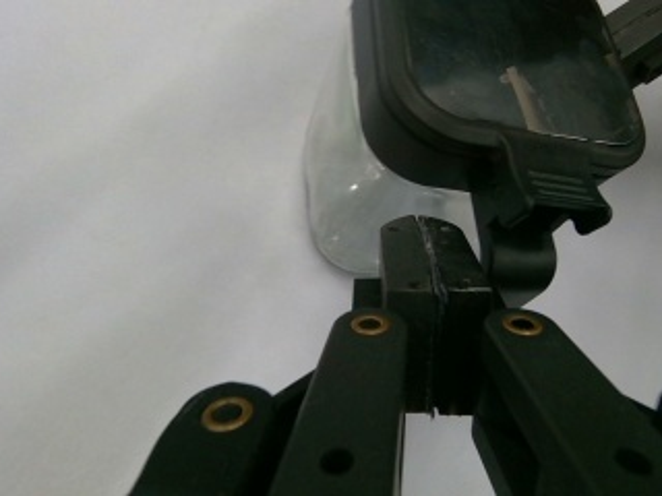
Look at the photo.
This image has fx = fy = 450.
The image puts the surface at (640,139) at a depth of 10.2 centimetres.
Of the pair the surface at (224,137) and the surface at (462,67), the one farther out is the surface at (224,137).
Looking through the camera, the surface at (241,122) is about 18.3 centimetres away.
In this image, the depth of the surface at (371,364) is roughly 6.4 centimetres.
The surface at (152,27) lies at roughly 19.2 centimetres from the camera.
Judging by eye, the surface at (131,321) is 14.4 centimetres from the camera.
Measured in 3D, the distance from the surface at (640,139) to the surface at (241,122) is 13.9 centimetres.
